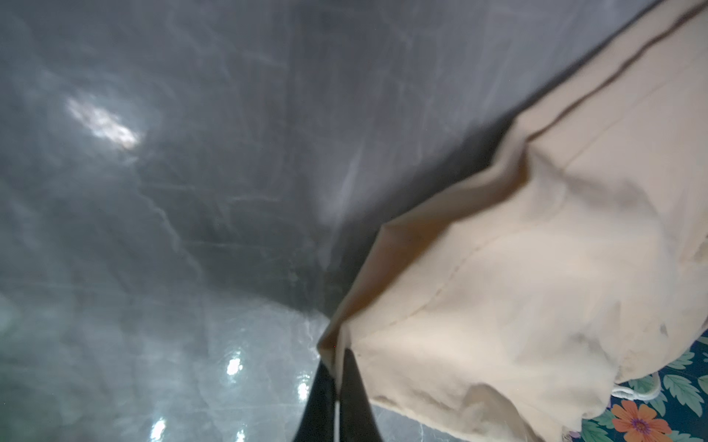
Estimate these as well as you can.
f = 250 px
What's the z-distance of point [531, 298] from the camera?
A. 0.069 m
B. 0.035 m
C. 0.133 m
C
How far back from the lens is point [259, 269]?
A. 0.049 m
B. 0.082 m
B
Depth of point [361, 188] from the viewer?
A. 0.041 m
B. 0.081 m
B
